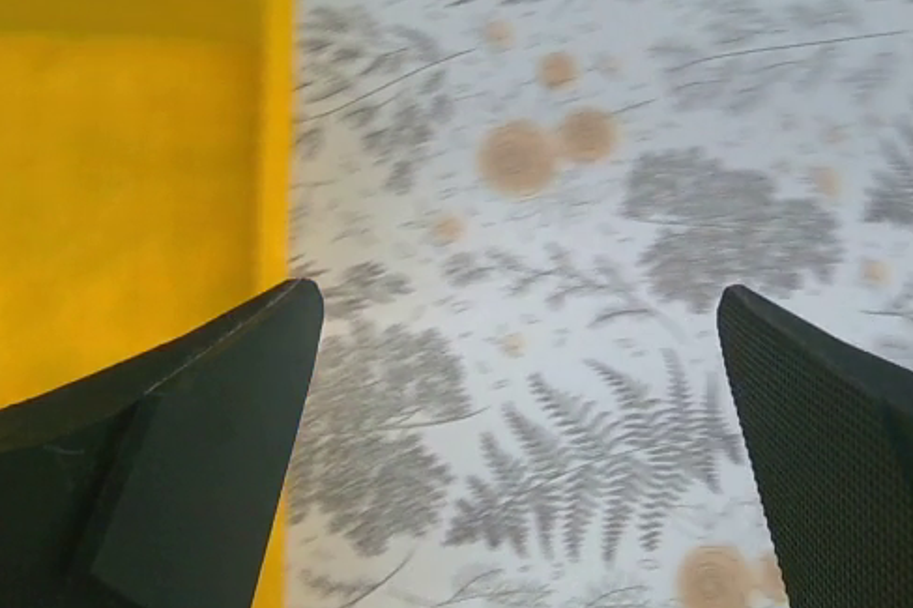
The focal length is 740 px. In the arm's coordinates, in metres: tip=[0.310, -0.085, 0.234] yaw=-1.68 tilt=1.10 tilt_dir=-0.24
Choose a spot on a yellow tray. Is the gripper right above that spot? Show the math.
Yellow tray: at (113, 81)
Where the gripper would land: (407, 336)
Offset right in the picture ≈ -0.144 m
Offset up in the picture ≈ 0.116 m
Picture right, in the arm's axes = (cos(yaw), sin(yaw)) = (cos(-1.68), sin(-1.68)) = (-0.109, -0.994)
Picture up, in the arm's axes = (-sin(yaw), cos(yaw)) = (0.994, -0.109)
Move = offset right × picture right + offset up × picture up = -0.144 × (-0.109, -0.994) + 0.116 × (0.994, -0.109) = (0.131, 0.130) m
New position = tip + move = (0.310, -0.085) + (0.131, 0.130) = (0.441, 0.045) m
Distance to move = √(0.131² + 0.130²) = 0.185 m
Lined up (within 0.02 m)? 0.185 ≥ 0.02, so no
